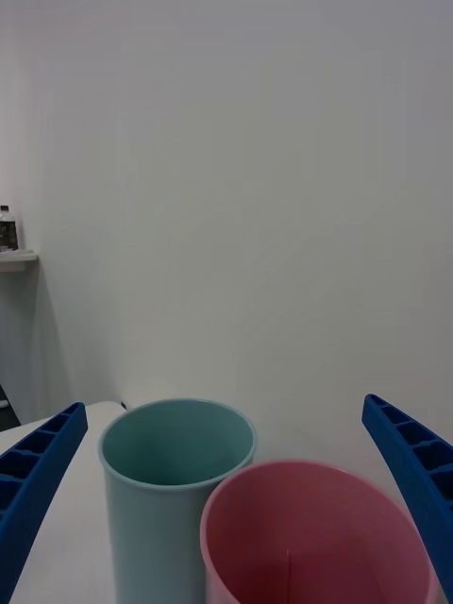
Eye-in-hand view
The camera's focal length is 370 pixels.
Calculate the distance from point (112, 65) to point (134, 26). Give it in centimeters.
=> 9.7 centimeters
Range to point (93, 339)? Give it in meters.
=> 0.981 meters
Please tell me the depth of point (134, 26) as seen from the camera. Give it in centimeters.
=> 62.1 centimeters
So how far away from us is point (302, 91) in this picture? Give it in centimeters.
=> 40.1 centimeters
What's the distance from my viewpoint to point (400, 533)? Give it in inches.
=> 11.2 inches
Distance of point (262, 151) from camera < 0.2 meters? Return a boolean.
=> False
